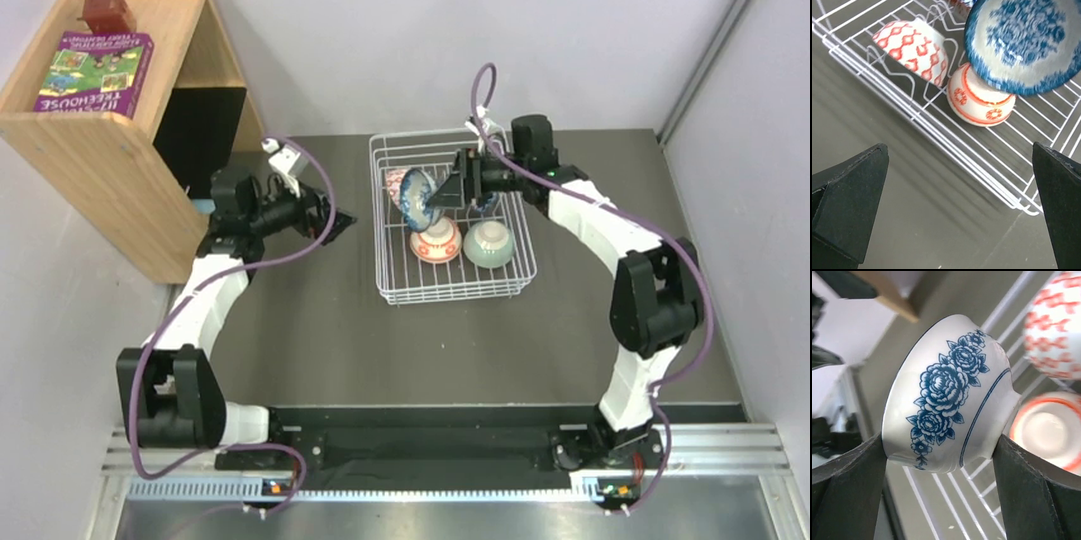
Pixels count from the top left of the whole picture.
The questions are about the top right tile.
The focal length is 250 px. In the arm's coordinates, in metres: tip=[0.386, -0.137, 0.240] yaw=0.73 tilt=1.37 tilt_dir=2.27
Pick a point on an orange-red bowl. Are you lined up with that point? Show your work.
Orange-red bowl: at (981, 101)
Going straight down, the gripper lands at: (931, 206)
Offset right in the image ~ 0.057 m
Offset up in the image ~ 0.133 m
Image right, in the arm's axes = (cos(yaw), sin(yaw)) = (cos(0.73), sin(0.73)) = (0.745, 0.667)
Image up, in the arm's axes = (-sin(yaw), cos(yaw)) = (-0.667, 0.745)
Move = offset right * image right + offset up * image up = 0.057 * (0.745, 0.667) + 0.133 * (-0.667, 0.745) = (-0.046, 0.137) m
Target = tip + move = (0.386, -0.137) + (-0.046, 0.137) = (0.340, 0.000) m
Length of the move = sqrt((-0.046)**2 + 0.137**2) = 0.145 m
Lined up (within 0.02 m)? 0.145 >= 0.02, so no
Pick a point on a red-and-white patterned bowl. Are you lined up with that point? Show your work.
Red-and-white patterned bowl: at (913, 50)
Going straight down, the gripper lands at: (931, 206)
Offset right in the image ~ -0.041 m
Offset up in the image ~ 0.161 m
Image right, in the arm's axes = (cos(yaw), sin(yaw)) = (cos(0.73), sin(0.73)) = (0.745, 0.667)
Image up, in the arm's axes = (-sin(yaw), cos(yaw)) = (-0.667, 0.745)
Move = offset right * image right + offset up * image up = -0.041 * (0.745, 0.667) + 0.161 * (-0.667, 0.745) = (-0.138, 0.093) m
Target = tip + move = (0.386, -0.137) + (-0.138, 0.093) = (0.248, -0.044) m
Length of the move = sqrt((-0.138)**2 + 0.093**2) = 0.166 m
Lined up (within 0.02 m)? 0.166 >= 0.02, so no
